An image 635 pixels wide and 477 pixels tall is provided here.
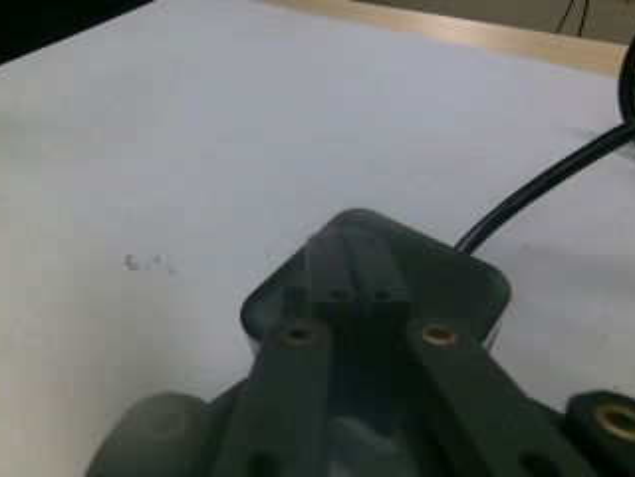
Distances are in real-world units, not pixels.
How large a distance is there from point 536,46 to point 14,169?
0.418 metres

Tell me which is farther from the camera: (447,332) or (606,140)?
(606,140)

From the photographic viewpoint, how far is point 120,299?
20.3 centimetres

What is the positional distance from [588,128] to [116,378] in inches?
11.04

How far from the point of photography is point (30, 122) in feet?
1.109

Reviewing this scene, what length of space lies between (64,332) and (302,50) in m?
0.289

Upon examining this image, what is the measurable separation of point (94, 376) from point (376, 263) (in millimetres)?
144

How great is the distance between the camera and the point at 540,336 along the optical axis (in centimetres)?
17.0

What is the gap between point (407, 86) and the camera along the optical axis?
1.014 ft

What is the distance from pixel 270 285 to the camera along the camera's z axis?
0.110 m

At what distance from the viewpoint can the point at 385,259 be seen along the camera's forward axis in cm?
9.5

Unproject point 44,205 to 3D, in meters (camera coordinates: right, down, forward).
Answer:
(-0.169, -0.020, 0.260)

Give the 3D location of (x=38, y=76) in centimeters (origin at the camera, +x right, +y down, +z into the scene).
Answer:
(-26.6, -15.4, 39.9)

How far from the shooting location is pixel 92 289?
210 mm

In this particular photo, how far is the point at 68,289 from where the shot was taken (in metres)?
0.210

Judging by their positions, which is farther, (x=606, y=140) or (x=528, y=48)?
(x=528, y=48)

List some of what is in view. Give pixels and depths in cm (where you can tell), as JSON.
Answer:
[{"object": "box", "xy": [445, 283], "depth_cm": 11.9}, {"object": "cable", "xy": [578, 165]}]

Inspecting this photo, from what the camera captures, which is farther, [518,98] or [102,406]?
[518,98]
